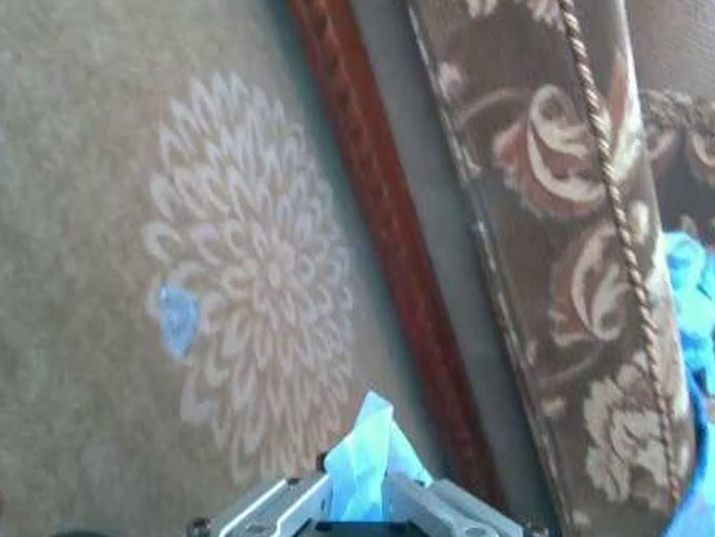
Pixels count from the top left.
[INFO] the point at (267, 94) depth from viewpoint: 76.7cm.
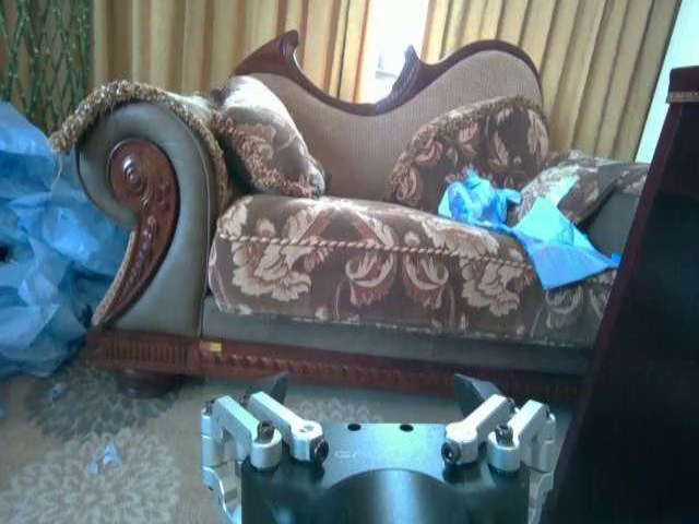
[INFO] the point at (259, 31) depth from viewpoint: 215.2cm.
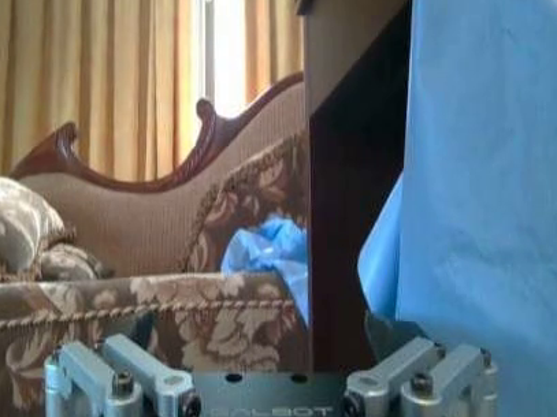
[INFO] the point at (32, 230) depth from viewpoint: 121.0cm.
